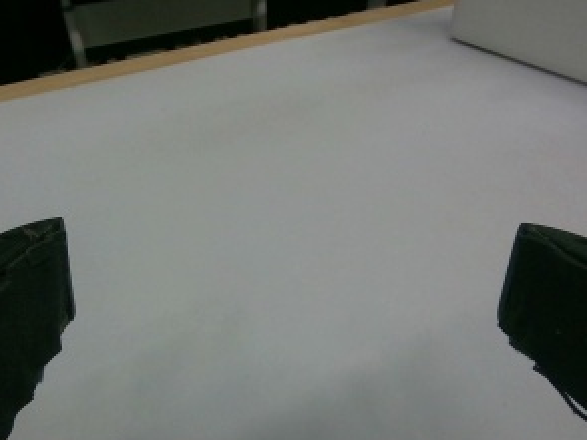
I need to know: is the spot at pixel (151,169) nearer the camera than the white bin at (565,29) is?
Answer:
Yes
